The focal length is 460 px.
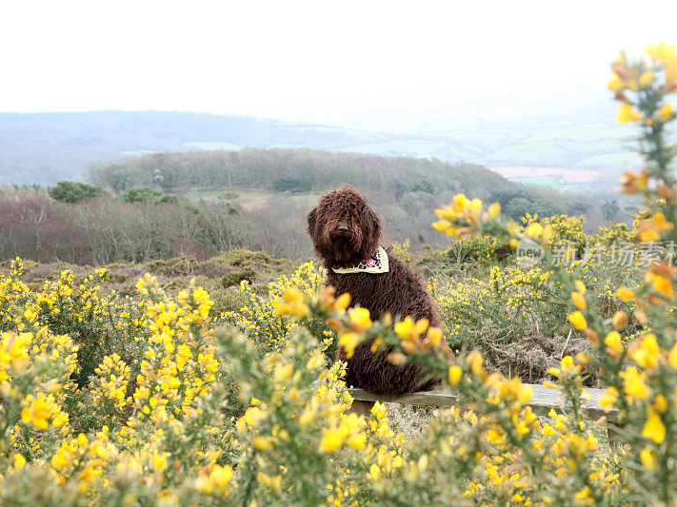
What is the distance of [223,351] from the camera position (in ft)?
3.36

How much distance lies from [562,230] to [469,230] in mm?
9953

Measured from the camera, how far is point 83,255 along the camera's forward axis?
19.7 m

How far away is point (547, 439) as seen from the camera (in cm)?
168

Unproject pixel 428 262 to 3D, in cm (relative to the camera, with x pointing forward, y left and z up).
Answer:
(1062, -209, -20)

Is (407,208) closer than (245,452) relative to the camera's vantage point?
No

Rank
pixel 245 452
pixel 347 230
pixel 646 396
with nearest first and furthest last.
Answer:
pixel 646 396, pixel 245 452, pixel 347 230

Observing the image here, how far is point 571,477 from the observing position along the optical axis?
3.29 ft

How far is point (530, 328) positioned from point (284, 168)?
41665 millimetres

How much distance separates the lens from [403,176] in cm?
4193

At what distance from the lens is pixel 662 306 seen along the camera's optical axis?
911mm

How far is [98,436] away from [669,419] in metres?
1.98

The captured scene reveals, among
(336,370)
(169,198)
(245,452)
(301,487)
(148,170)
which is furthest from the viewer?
(148,170)

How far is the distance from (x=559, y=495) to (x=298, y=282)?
3825 millimetres

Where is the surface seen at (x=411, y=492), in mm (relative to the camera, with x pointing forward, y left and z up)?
(1000, -159, -519)

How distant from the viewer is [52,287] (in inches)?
165

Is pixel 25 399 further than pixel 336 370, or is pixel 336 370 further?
pixel 336 370

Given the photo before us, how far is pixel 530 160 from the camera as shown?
154ft

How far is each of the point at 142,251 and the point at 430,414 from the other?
63.1ft

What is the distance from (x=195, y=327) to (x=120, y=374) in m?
1.28

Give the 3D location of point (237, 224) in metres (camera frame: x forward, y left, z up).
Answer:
(22.26, 4.84, 1.42)

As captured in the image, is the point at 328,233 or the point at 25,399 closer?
the point at 25,399

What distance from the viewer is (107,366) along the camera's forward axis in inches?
103
